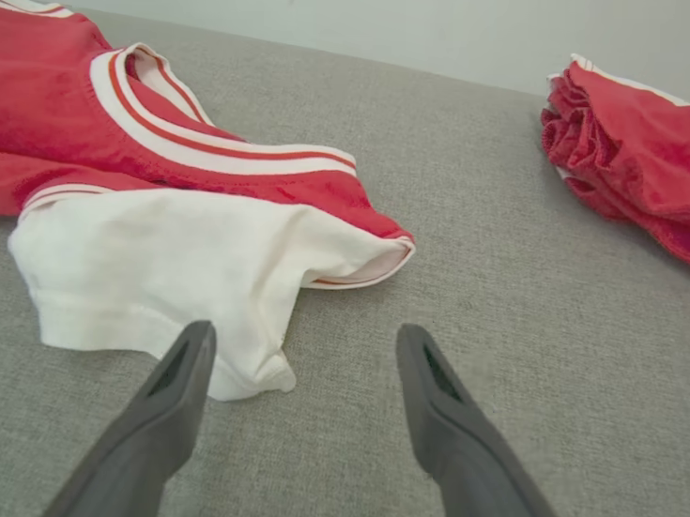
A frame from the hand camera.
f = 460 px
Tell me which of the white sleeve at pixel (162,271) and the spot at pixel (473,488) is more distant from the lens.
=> white sleeve at pixel (162,271)
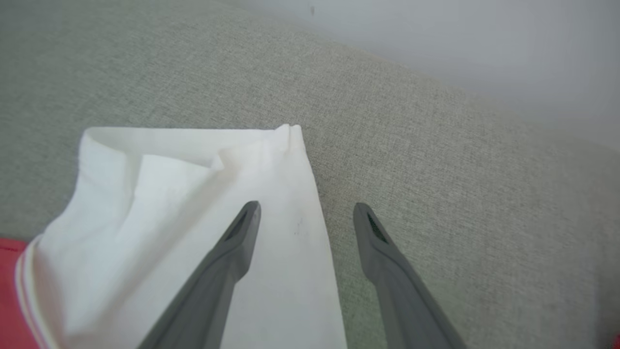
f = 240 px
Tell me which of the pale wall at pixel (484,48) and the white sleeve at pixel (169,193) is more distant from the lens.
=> pale wall
